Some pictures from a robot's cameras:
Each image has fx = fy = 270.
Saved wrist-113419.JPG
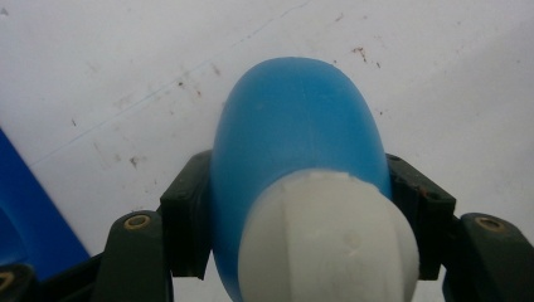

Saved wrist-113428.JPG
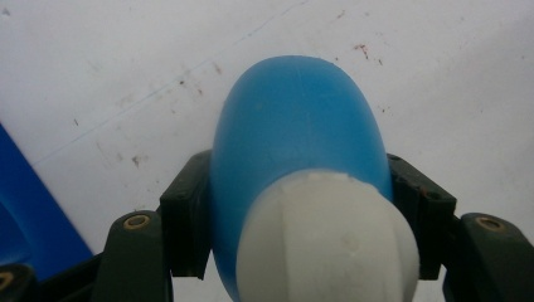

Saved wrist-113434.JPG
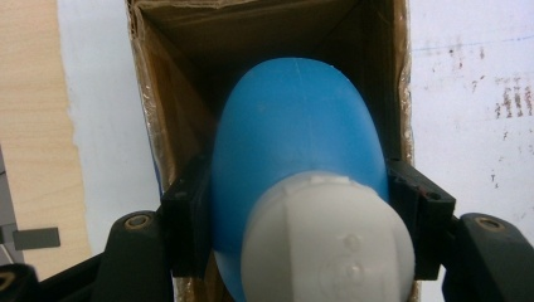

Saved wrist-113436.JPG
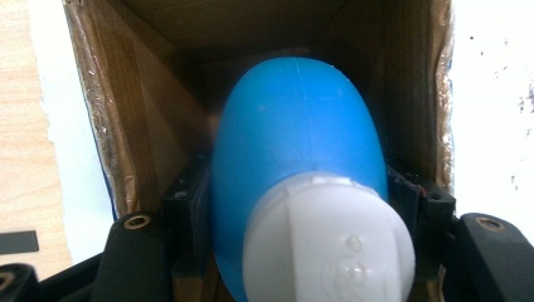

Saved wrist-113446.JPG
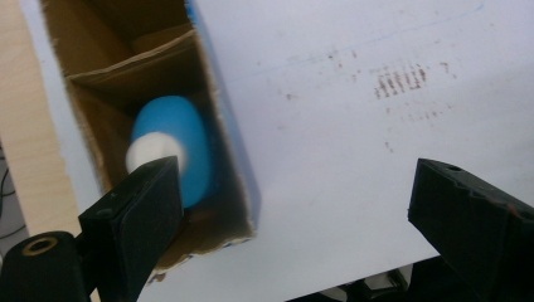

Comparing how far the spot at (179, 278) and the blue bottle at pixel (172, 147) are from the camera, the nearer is the blue bottle at pixel (172, 147).
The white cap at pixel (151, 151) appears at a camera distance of 15.9 cm.
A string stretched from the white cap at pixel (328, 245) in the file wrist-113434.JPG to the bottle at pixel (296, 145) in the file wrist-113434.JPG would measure 3.0 cm.
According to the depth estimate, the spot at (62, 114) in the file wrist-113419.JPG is 22.4 cm from the camera.
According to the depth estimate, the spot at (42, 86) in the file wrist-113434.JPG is 26.8 cm from the camera.
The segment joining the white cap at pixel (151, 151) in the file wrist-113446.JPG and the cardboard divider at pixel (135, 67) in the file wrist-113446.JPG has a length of 8.2 cm.
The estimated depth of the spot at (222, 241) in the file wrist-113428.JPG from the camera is 8.0 cm.
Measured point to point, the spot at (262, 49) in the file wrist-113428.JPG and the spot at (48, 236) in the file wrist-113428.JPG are 21.9 cm apart.
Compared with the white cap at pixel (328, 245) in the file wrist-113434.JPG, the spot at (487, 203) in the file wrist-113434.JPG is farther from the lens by 23.3 cm.
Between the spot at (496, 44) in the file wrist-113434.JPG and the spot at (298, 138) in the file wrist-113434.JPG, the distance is 30.9 cm.
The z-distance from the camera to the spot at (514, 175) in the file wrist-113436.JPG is 25.5 cm.
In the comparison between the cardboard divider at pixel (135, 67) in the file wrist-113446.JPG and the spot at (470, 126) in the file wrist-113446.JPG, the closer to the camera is the cardboard divider at pixel (135, 67) in the file wrist-113446.JPG.
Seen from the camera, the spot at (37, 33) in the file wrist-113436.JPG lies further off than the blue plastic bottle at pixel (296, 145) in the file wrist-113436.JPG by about 15.6 cm.
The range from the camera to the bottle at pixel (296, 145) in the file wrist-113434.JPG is 7.4 cm.
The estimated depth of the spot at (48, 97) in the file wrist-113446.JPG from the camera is 36.0 cm.
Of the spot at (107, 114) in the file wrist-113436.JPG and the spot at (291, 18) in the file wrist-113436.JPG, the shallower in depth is the spot at (107, 114) in the file wrist-113436.JPG.
